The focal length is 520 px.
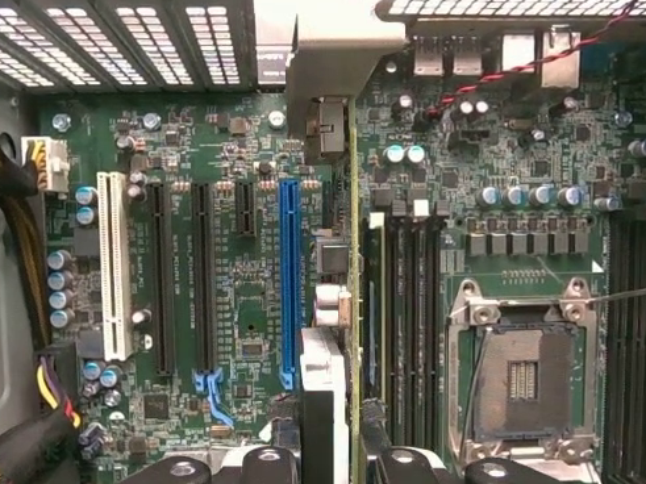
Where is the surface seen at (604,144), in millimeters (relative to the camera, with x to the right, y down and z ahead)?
(139, -48, 264)

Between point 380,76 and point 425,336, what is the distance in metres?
0.127

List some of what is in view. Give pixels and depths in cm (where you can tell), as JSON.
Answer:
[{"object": "pale metal bracket", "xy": [329, 32]}, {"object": "CPU socket", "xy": [528, 382], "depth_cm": 26.3}, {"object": "green motherboard", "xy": [229, 321], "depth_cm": 24.8}, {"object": "gpu", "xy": [323, 401]}]

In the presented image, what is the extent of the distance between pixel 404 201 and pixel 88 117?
6.07 inches

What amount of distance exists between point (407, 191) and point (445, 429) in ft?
0.394

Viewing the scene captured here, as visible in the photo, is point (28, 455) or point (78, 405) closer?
point (28, 455)

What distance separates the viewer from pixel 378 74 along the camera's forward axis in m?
0.250

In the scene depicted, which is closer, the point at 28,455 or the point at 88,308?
the point at 28,455

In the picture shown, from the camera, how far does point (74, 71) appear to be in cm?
20.6

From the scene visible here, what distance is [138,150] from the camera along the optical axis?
0.789 ft

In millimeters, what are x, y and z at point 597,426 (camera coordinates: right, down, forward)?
(142, 95, 269)

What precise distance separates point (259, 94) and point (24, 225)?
0.121 meters

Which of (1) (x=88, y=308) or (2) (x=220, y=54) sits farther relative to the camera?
(1) (x=88, y=308)

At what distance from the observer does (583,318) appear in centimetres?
26.2

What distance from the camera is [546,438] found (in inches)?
10.37

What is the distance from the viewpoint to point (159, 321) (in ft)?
0.795

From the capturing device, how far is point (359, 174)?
0.833 ft

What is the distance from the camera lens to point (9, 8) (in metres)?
0.143
